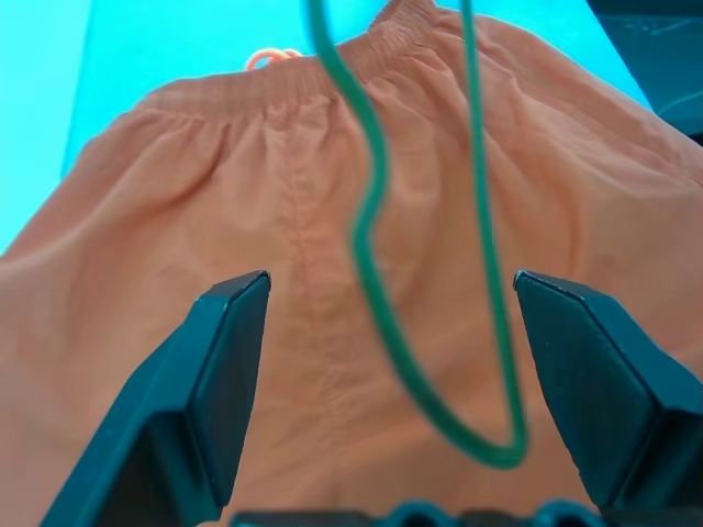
Which one's nearer, pixel (8, 383) or pixel (105, 146)?
=> pixel (8, 383)
Which one's nearer, pixel (515, 126) or pixel (178, 509)?
=> pixel (178, 509)
Which one's nearer, pixel (581, 360) or pixel (355, 180)?
=> pixel (581, 360)
how far apart pixel (105, 146) and pixel (355, 180)
Give it in metres.
=> 0.150
what is distance of pixel (413, 250) to the camera
Give it in metres.
=> 0.222
Length of the straight line joining pixel (8, 383) and pixel (581, 360) in metres?
=> 0.245
Straight-line distance, pixel (413, 250) to pixel (515, 126) in metres?
=> 0.097
